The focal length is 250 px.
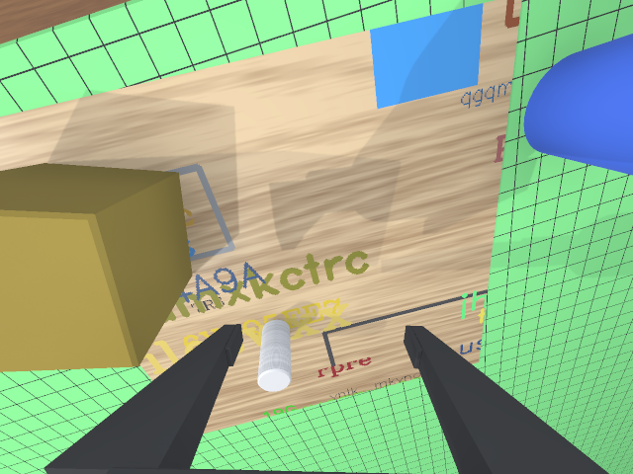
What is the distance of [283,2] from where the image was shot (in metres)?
0.106

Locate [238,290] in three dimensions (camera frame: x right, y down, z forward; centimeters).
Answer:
(-5.2, 3.6, 16.5)

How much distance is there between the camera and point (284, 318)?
180 millimetres

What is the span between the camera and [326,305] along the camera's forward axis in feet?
0.588

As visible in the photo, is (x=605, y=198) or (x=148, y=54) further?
(x=605, y=198)

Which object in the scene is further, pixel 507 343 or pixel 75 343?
pixel 507 343

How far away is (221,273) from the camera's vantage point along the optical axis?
0.517 ft

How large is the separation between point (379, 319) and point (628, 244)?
0.653ft

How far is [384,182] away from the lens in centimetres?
14.5

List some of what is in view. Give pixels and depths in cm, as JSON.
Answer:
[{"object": "cylinder", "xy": [275, 356], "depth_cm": 15.0}, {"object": "block", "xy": [87, 265], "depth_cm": 7.6}]

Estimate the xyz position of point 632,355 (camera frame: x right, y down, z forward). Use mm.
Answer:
(327, 123, 257)

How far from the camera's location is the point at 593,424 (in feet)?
1.030

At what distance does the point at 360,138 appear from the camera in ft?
0.437

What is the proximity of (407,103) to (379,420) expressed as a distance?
0.284 meters

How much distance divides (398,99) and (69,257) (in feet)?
0.487

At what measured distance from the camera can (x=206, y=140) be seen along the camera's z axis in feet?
0.409

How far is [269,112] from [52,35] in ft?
0.296
